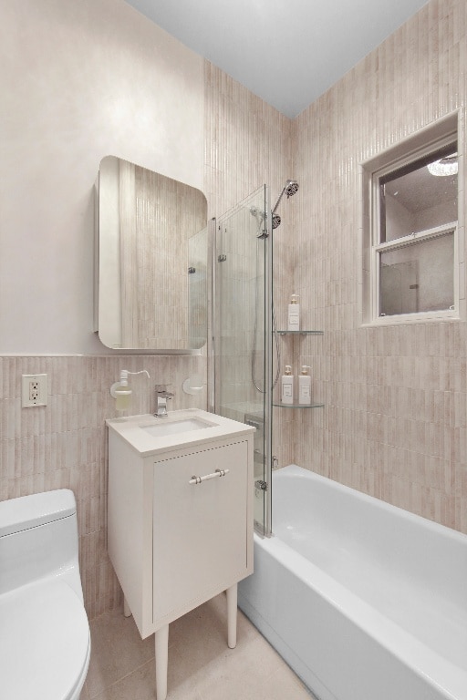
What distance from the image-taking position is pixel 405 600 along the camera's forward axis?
134cm

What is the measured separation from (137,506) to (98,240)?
3.44 feet

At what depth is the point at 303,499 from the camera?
6.25 ft

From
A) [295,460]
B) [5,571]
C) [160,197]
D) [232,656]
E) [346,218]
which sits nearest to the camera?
[5,571]

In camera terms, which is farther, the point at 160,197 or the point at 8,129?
the point at 160,197

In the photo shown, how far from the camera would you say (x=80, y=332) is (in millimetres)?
1307

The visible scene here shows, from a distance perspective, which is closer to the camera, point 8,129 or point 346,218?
point 8,129

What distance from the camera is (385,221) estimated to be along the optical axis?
1743 millimetres

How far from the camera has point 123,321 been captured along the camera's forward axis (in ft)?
4.43

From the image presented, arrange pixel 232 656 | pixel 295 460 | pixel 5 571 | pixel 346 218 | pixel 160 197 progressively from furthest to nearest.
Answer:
pixel 295 460 → pixel 346 218 → pixel 160 197 → pixel 232 656 → pixel 5 571

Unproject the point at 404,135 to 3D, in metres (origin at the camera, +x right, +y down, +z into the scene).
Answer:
(0.84, -1.06, 1.51)

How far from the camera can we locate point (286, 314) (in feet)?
6.87

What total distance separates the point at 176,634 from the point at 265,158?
8.40 feet

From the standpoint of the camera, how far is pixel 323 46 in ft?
5.32

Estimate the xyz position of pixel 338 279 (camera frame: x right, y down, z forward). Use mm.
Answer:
(625, -419, 1819)

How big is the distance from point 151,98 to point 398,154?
1285 mm

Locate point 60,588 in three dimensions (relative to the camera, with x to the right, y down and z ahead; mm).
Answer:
(-558, 770, 990)

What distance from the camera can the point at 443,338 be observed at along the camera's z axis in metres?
1.37

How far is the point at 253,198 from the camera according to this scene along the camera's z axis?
1409 millimetres

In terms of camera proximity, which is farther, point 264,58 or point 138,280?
point 264,58

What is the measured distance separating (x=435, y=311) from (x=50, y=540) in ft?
6.15

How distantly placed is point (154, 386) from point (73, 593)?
0.80 m

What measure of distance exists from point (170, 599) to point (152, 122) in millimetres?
2012
